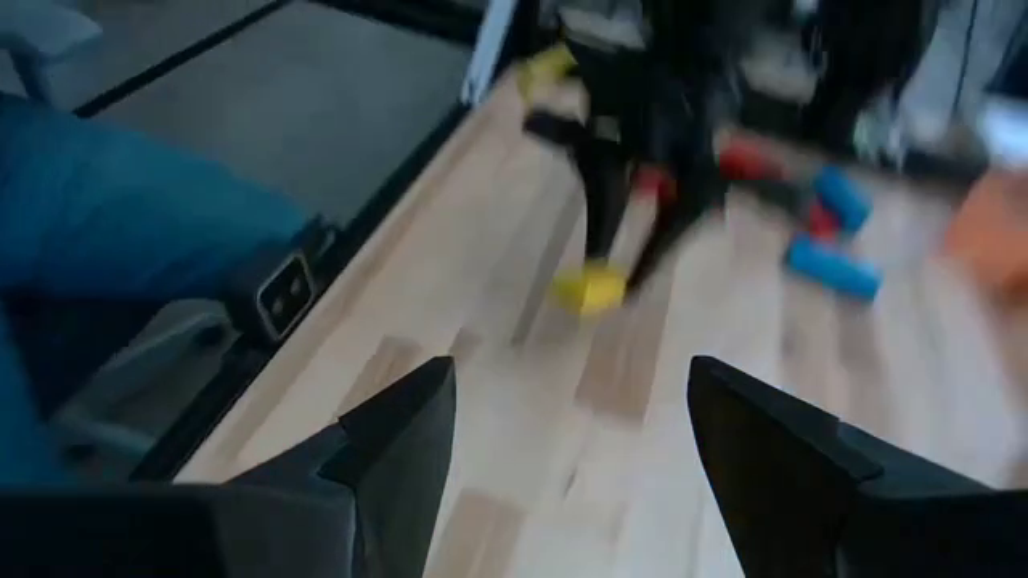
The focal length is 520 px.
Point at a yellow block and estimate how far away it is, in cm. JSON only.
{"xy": [587, 289], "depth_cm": 31.7}
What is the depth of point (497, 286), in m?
0.388
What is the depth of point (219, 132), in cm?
182.6
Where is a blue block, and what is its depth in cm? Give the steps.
Pixel: (815, 259)
Opposite edges: (788, 247), (875, 288)
Size in pixels = √((875 − 788)² + (288 − 247)²) = 96 px
Physical size ≈ 7.5 cm
Depth = focal length × physical size / size in pixels = 520 × 7.5 / 96 = 40.6 cm
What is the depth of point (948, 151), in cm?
60.8
